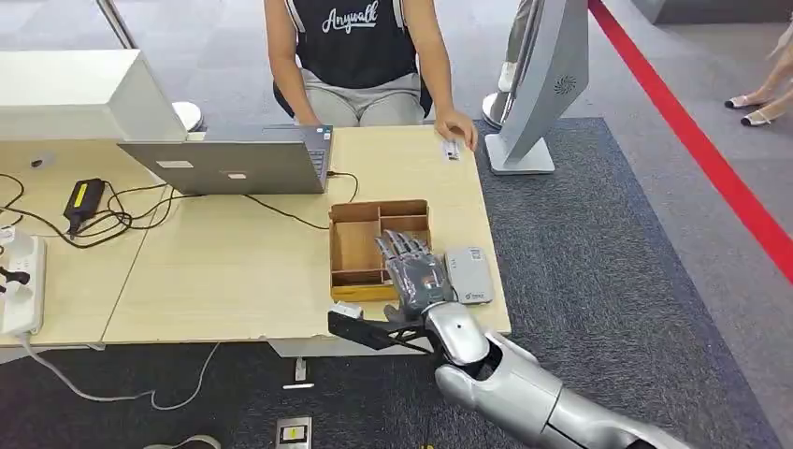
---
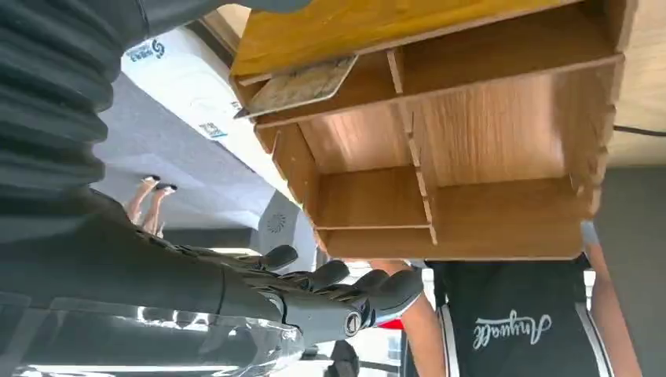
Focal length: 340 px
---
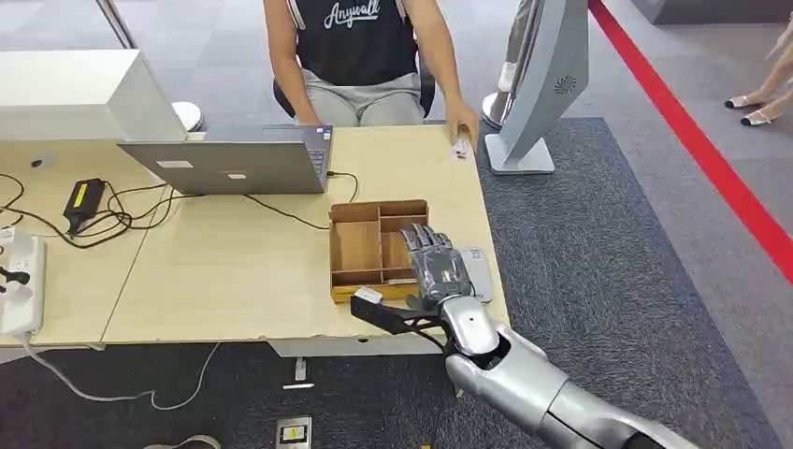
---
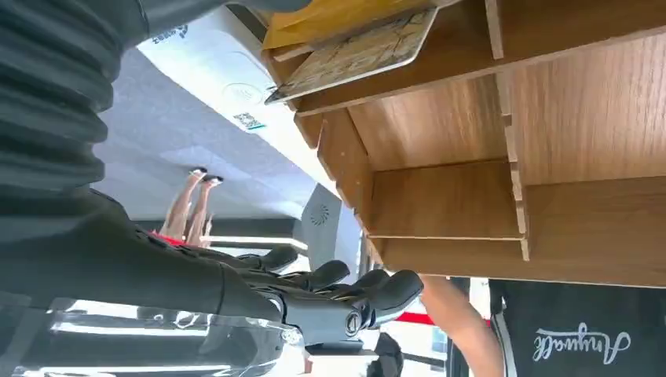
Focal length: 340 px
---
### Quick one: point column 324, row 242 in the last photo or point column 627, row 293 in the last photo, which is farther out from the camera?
That would be point column 324, row 242 in the last photo.

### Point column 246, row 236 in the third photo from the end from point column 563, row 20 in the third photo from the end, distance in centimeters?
Close to 325.5 centimetres.

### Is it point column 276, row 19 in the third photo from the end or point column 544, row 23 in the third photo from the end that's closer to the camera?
Point column 544, row 23 in the third photo from the end.

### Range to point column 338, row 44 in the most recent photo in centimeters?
It's 14.1 centimetres away.

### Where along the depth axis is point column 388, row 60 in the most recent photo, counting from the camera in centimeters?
It's roughly 9.6 centimetres from the lens.

